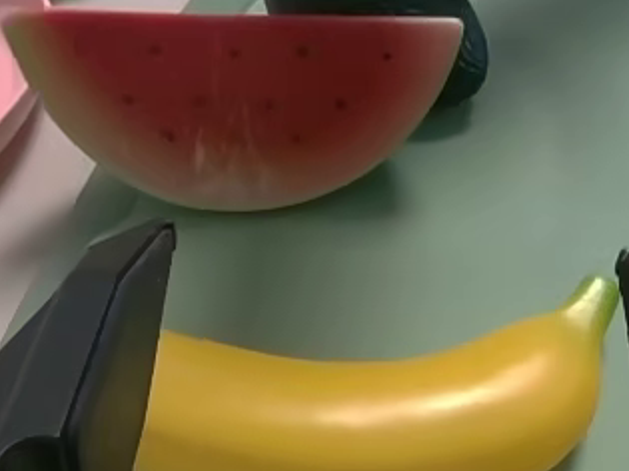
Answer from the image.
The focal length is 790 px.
What's the camera's distance to the spot at <298, 126>? Answer in metres. 0.219
How far from the camera would you say the spot at <438, 308> is? Answer in metres. 0.230
Which of these two is further from the camera: the spot at <620, 52>, the spot at <410, 106>? spot at <620, 52>
Tell me the distance from the camera to the spot at <322, 456>. Answer in metres. 0.175
Looking at this photo, what's the depth of the spot at <492, 374>? Answer in metres. 0.185
Check whether the distance from the camera to the spot at <146, 156> is below 0.099 m. Yes or no? no
